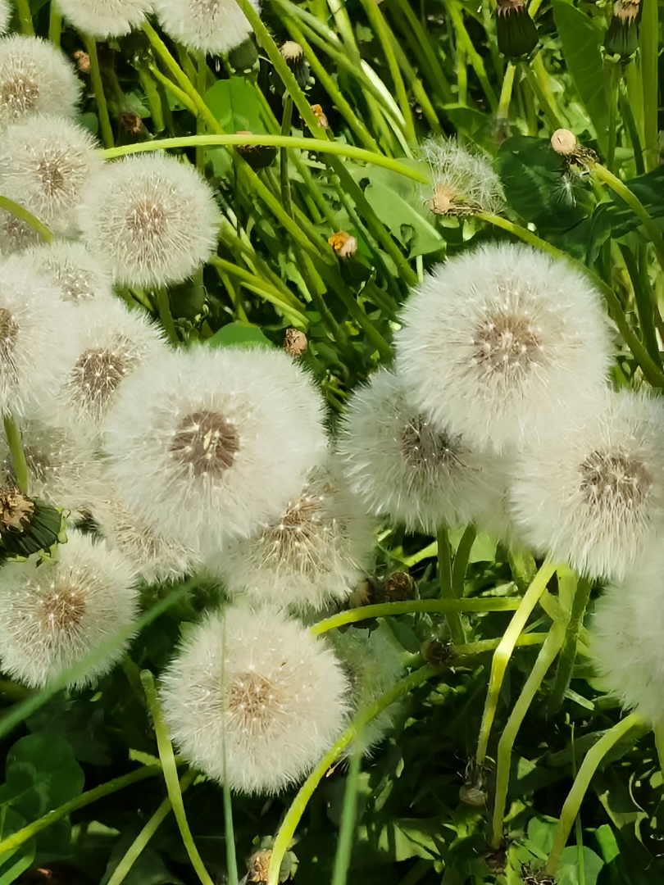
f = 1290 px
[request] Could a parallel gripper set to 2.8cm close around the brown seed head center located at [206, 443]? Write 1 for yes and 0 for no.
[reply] 1
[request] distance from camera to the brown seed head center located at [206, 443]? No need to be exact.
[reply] 28cm
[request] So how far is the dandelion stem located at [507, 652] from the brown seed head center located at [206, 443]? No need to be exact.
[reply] 8cm
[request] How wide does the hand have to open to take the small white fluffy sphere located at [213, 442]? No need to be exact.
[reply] 5cm
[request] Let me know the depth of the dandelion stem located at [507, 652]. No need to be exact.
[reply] 28cm
